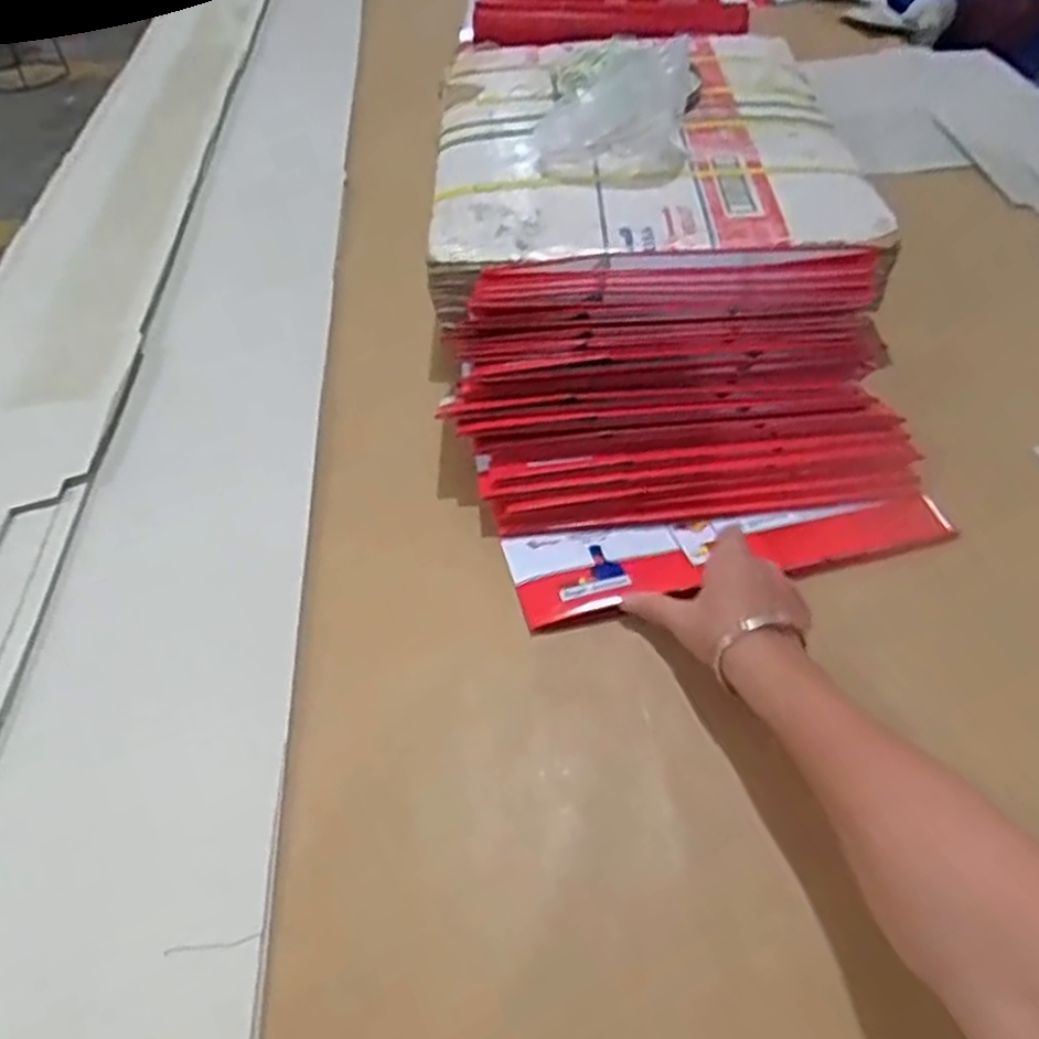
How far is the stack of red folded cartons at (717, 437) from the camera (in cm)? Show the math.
Edge pixels: (437, 416), (873, 320)
True size ≈ 38.9 cm
Size in the image = sqrt((873 - 437)^2 + (416 - 320)^2) = 446 px
Focal length ≈ 850 px
Distance = focal length * true size / size in the image = 850 * 38.9 / 446 = 74.1 cm
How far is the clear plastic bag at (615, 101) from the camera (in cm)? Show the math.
Edge pixels: (530, 144), (684, 145)
True size ≈ 15.8 cm
Size in the image = sqrt((684 - 530)^2 + (145 - 144)^2) = 154 px
Distance = focal length * true size / size in the image = 850 * 15.8 / 154 = 87.2 cm
